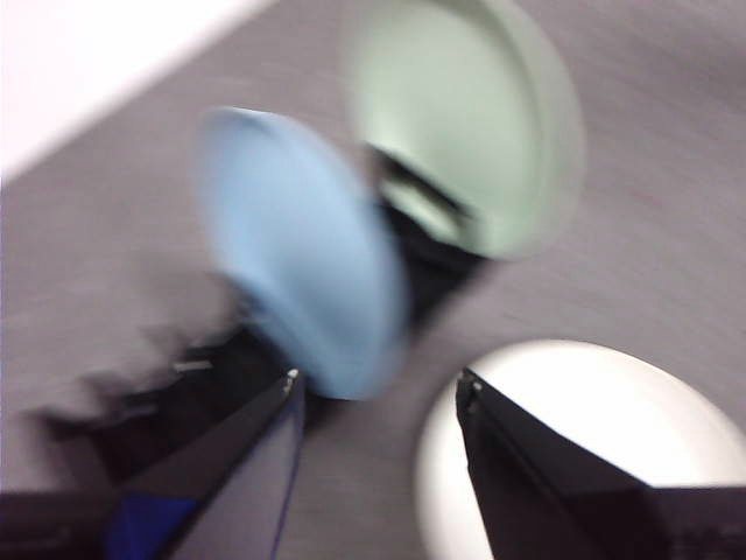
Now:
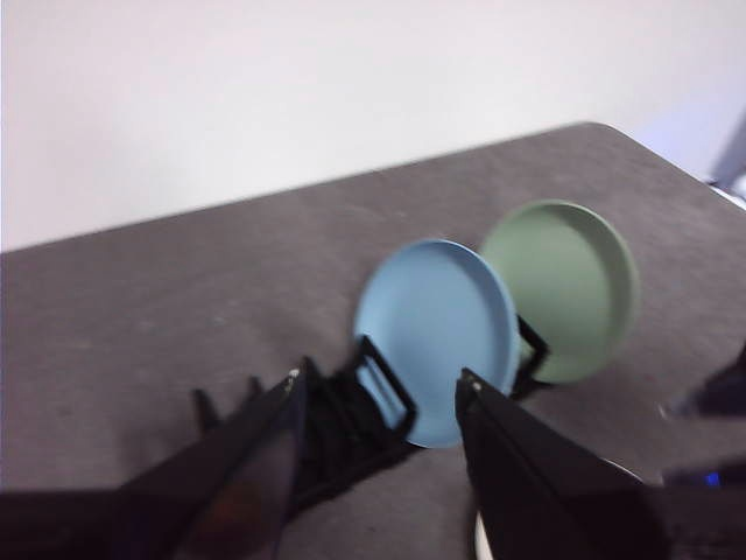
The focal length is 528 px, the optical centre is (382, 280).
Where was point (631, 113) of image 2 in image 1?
out of view
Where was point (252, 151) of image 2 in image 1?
[113, 54]
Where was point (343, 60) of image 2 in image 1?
out of view
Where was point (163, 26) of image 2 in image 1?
out of view
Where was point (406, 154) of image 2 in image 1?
out of view
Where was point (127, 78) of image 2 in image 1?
out of view
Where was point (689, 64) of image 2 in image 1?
out of view
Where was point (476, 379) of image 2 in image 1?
on the gripper
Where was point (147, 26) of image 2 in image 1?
out of view
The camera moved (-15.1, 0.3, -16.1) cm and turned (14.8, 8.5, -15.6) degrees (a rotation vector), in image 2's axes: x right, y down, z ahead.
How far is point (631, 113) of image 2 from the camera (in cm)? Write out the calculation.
Match in image 1: out of view, so can't triangulate
Depth by eye ≈ 120.7 cm
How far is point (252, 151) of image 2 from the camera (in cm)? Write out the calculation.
Match in image 1: (113, 54)
Lens distortion: small
With the camera's turn undone = (113, 54) rotated by (-14.8, -8.5, 15.6) degrees = (92, 118)
Parallax in x = 92 - 252 = -160 px
Pixels from centre = 92 - 382 = -290 px
Depth = (focal length × move right - pixels from centre × move ahead) / parallax = (528 × (-15.1) - (-290) × (-16.1)) / (-160) = (-7972.8 - 4669) / (-160) = -12641.8 / (-160) = 79.0 cm
